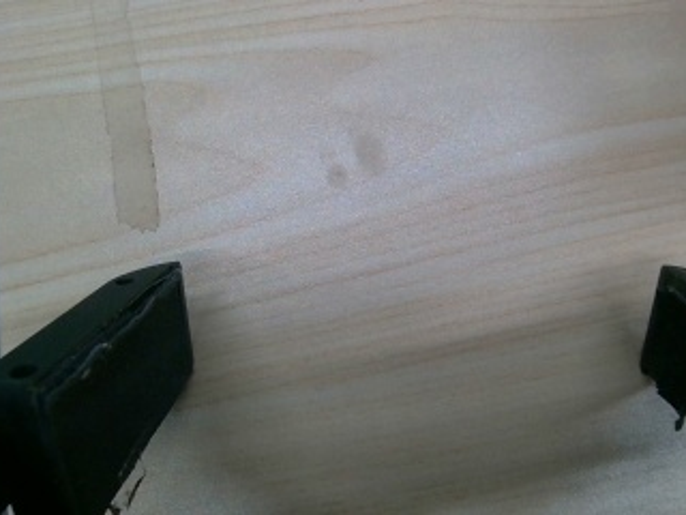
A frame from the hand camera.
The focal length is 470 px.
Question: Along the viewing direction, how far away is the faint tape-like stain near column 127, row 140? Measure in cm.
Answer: Around 11.0 centimeters.

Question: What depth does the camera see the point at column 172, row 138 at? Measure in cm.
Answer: That's 10.9 centimeters.

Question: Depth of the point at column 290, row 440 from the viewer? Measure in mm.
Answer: Maybe 96 millimeters.

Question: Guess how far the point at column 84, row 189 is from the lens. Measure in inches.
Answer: Looks like 4.3 inches.

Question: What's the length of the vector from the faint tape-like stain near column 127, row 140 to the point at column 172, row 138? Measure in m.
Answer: My estimate is 0.010 meters.

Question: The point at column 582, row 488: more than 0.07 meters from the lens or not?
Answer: Yes.

